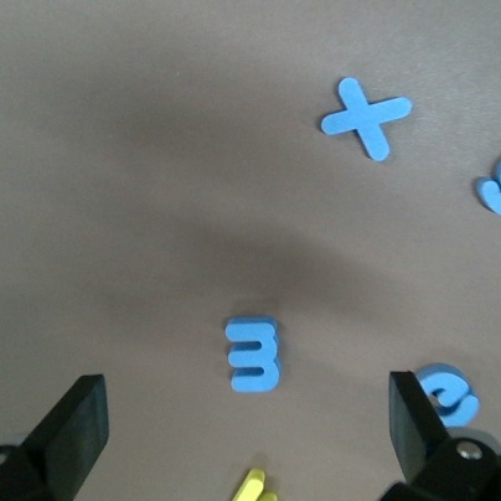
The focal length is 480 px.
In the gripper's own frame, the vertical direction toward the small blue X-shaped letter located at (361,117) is up.
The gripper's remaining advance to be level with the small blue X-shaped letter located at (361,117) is 52 mm.
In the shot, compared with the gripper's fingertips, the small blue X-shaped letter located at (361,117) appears higher.
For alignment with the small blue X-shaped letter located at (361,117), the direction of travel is right.
